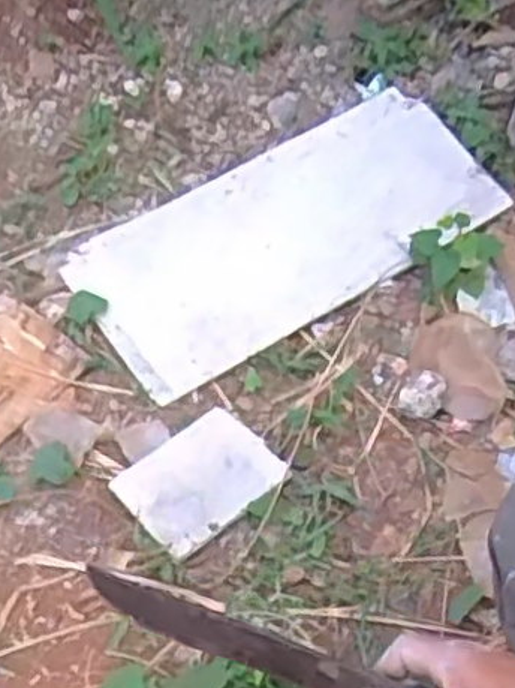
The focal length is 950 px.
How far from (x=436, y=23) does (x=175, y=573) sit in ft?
2.877

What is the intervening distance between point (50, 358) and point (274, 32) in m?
0.557

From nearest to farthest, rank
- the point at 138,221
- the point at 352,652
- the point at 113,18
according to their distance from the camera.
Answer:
the point at 352,652, the point at 138,221, the point at 113,18

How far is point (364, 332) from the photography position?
1.157 metres

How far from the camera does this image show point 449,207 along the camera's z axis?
124.3 centimetres

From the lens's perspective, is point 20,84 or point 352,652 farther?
point 20,84

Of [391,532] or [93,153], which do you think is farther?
[93,153]

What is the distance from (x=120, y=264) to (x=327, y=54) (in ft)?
1.458

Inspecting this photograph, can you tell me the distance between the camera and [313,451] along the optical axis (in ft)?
3.447

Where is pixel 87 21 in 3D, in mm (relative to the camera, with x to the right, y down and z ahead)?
(-222, -425, 1334)

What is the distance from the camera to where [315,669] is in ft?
1.906

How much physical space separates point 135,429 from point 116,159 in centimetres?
38.1

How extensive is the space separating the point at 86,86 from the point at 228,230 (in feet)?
0.943

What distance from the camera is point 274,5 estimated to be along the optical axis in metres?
1.399

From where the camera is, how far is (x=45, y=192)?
121.6cm

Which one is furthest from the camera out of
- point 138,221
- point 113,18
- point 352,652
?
point 113,18

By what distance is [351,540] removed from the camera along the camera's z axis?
0.993m

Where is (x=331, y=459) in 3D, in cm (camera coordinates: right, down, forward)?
(8.2, 12.9, 105.1)

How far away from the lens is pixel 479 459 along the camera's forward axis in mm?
1052

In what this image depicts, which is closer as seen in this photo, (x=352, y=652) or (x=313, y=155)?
(x=352, y=652)

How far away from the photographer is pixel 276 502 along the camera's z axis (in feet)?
3.309

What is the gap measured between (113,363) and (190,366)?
87mm

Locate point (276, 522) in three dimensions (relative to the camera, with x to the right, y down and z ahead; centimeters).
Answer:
(2.0, 18.8, 99.5)
